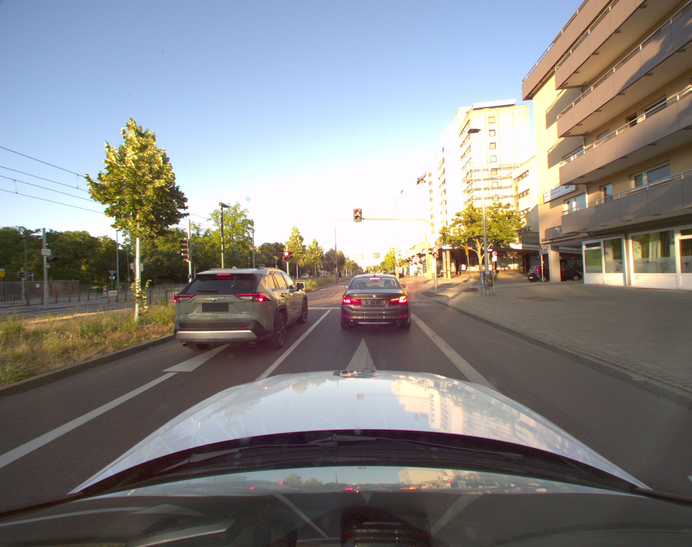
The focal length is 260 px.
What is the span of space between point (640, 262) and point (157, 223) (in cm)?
2047

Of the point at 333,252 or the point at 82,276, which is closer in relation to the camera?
the point at 82,276

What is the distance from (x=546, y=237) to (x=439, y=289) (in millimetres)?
8217

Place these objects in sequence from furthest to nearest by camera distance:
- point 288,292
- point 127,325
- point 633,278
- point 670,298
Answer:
point 633,278 > point 670,298 > point 127,325 > point 288,292

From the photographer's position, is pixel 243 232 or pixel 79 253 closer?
pixel 79 253

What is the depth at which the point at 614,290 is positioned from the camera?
456 inches

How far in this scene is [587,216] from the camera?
43.2 ft

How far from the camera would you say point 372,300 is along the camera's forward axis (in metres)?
6.26

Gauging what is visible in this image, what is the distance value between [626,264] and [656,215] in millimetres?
3669

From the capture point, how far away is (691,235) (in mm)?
10338

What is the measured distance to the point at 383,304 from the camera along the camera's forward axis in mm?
6189

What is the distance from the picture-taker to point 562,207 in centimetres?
1695

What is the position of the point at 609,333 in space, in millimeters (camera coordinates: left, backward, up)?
(-5152, -5148, -1212)

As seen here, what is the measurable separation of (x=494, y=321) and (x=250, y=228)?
73.2m

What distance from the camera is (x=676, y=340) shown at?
14.8 ft

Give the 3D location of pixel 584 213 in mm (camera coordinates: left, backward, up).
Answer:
(-12041, -13346, 2972)

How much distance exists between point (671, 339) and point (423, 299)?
9873mm

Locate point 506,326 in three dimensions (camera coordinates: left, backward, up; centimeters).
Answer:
(-386, -642, -133)

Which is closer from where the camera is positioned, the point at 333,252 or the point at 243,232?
the point at 333,252

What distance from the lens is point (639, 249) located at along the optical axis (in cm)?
1277

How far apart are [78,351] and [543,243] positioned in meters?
24.4

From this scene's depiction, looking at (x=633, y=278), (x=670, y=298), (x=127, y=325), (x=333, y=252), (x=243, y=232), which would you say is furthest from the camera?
(x=243, y=232)

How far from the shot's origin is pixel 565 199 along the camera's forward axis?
1676 cm
